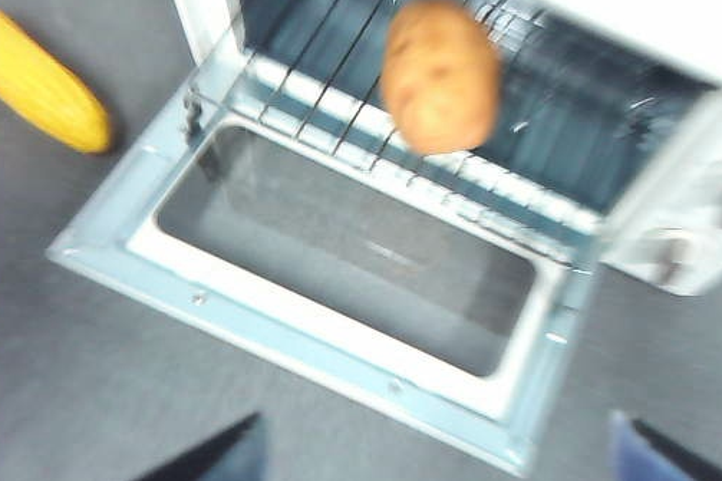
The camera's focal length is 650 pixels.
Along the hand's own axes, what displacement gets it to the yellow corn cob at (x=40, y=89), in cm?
Left: 25.0 centimetres / up: 5.1 centimetres / forward: 30.2 centimetres.
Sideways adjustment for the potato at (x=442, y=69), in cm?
Left: 0.4 centimetres.
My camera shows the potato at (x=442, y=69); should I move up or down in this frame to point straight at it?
Up.
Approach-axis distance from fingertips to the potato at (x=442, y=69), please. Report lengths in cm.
22.8 centimetres.
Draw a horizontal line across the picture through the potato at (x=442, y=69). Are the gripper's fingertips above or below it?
Below.
